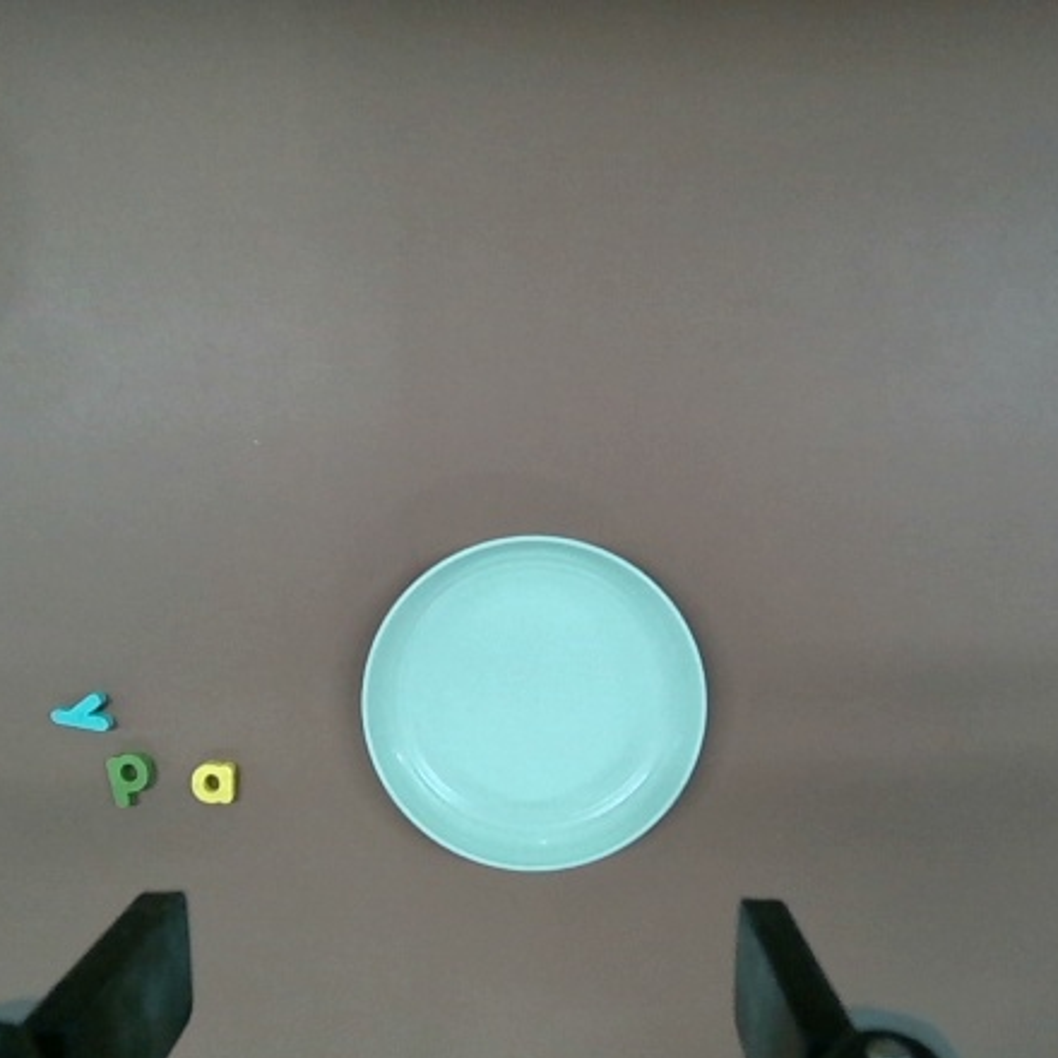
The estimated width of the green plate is 200 mm.
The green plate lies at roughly 557 mm from the camera.
